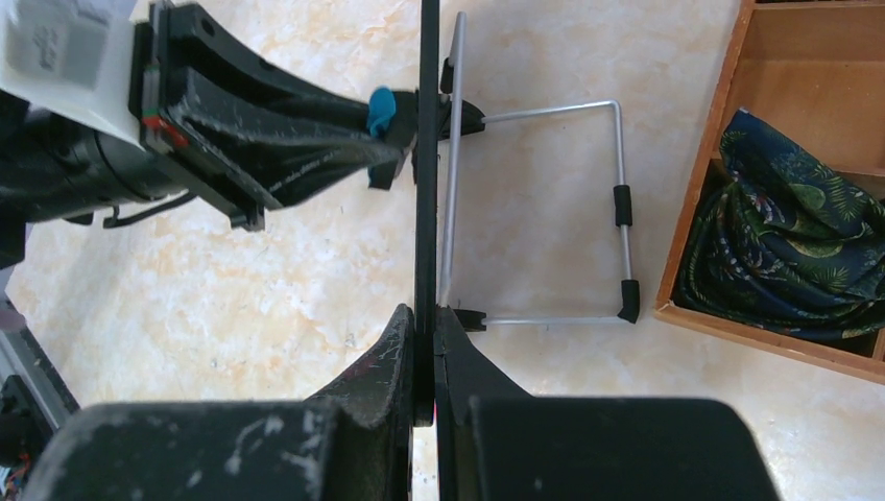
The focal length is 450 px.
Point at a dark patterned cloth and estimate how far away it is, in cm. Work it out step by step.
Location: (793, 261)
Edge pixels: (772, 330), (819, 160)
Size in the image = sqrt((819 - 772)**2 + (330 - 160)**2) = 176 px
Real size ~ 8.0 cm
Distance = focal length * real size / size in the image = 450 * 8.0 / 176 = 20.5 cm
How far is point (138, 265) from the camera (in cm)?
54.9
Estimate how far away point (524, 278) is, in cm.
31.9
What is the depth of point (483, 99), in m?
0.365
